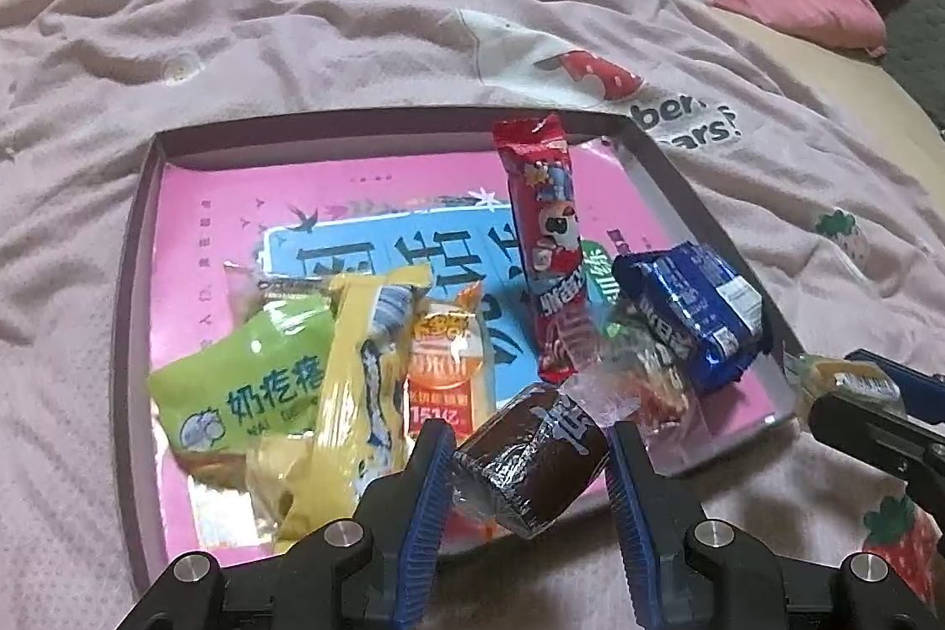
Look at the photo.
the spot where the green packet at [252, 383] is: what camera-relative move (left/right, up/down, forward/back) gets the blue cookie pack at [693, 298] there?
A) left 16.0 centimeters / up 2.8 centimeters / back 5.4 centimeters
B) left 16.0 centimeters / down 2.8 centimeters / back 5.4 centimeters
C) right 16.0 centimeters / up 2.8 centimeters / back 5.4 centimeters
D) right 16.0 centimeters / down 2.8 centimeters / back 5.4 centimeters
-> B) left 16.0 centimeters / down 2.8 centimeters / back 5.4 centimeters
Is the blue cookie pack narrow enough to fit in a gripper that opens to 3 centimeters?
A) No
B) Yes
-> A) No
